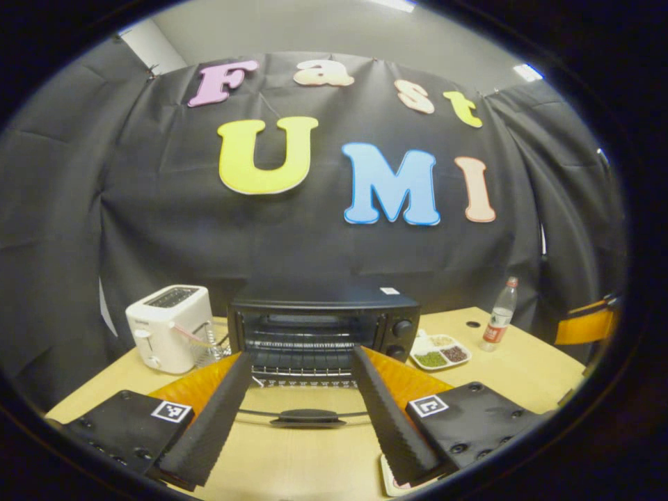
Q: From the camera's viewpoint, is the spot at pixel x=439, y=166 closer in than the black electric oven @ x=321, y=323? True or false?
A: false
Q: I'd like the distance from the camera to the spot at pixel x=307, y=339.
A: about 51.3 centimetres
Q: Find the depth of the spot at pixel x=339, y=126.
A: about 70.9 centimetres
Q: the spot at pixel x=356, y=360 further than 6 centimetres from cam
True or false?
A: true
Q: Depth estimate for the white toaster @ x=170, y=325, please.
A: about 32.1 centimetres
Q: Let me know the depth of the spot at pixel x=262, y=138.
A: about 67.3 centimetres
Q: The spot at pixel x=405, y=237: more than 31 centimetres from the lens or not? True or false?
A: true
